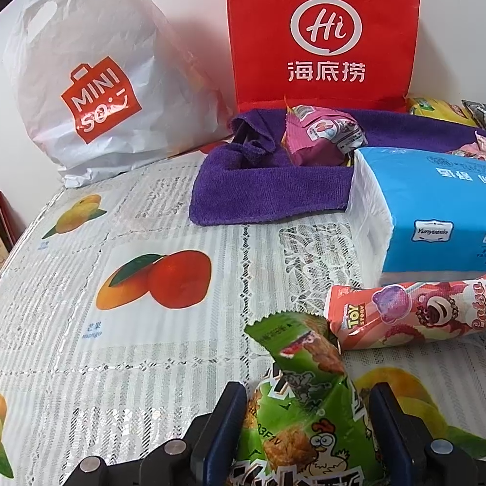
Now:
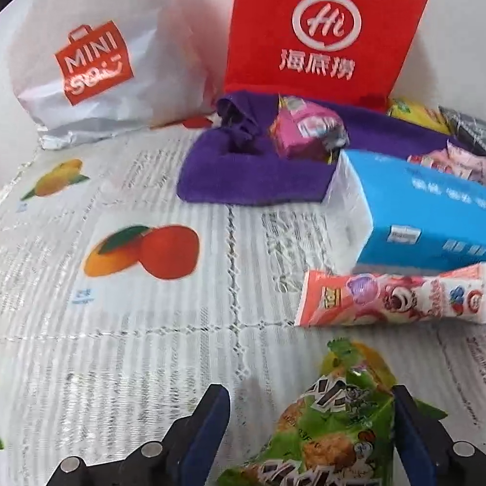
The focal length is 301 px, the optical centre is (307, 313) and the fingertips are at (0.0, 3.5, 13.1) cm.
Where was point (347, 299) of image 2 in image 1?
[373, 316]
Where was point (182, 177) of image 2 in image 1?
[193, 200]
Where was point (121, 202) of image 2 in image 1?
[135, 232]
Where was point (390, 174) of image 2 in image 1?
[411, 165]
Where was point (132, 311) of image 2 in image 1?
[138, 344]
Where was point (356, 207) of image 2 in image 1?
[375, 206]
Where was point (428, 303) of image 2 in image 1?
[472, 312]
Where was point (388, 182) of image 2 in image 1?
[409, 174]
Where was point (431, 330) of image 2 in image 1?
[479, 346]
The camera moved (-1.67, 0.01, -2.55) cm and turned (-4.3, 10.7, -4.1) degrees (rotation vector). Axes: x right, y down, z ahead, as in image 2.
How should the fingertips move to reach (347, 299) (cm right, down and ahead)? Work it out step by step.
Same point in image 1: (373, 316)
Lens distortion: small
Corrected for the turn = (373, 316) rotated by (4.3, -10.7, 4.1) degrees = (316, 296)
Shift in x = 316 − 347 = -31 px
Pixels from centre = 316 − 307 = 9 px
Depth = (focal length × move right − pixels from centre × move ahead) ÷ shift = (301 × (-1.67) − 9 × (-2.55)) ÷ (-31) = (-502.67 − (-22.95)) ÷ (-31) = -479.72 ÷ (-31) = 15.5 cm
Right of the camera = (x − centre x) × depth ÷ focal length = (347 − 307) × 15.5 ÷ 301 = 2.1 cm
Down from the camera = (y − centre y) × depth ÷ focal length = (299 − 313) × 15.5 ÷ 301 = -0.7 cm
Offset = (right, down, depth) − fingertips = (2.1, -0.7, 15.5) − (0.0, 3.5, 13.1) = (2.1, -4.2, 2.4) cm
Would closing now pinch that exact spot? no
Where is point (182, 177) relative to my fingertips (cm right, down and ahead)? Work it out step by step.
Same point in image 1: (193, 200)
Lens distortion: too large to triangulate
Depth ≈ 20.1 cm
Right of the camera ≈ -9.7 cm
Down from the camera ≈ -10.5 cm
Offset = (right, down, depth) − fingertips = (-9.7, -10.5, 20.1) − (0.0, 3.5, 13.1) = (-9.7, -14.0, 7.0) cm
Would closing now pinch that exact spot? no
